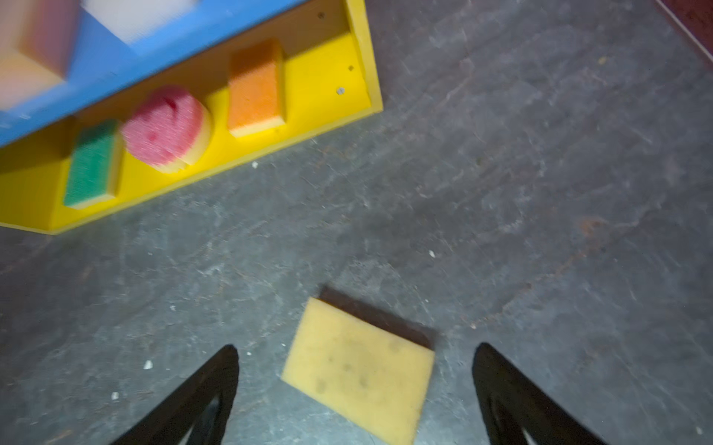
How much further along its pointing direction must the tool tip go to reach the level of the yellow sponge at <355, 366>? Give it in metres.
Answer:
0.069 metres ahead.
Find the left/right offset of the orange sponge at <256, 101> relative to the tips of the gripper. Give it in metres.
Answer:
Looks like 0.110 metres left.
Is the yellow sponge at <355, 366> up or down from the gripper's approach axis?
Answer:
Move the gripper down.
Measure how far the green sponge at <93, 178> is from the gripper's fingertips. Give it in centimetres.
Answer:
Roughly 43.0 centimetres.
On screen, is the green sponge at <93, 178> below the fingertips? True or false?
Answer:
False.
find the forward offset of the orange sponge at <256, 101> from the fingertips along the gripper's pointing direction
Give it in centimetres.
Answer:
Around 26.4 centimetres to go.
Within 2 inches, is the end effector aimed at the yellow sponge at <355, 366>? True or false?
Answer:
False
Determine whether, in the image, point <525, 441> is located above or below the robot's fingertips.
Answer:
In the image, point <525, 441> is below the robot's fingertips.
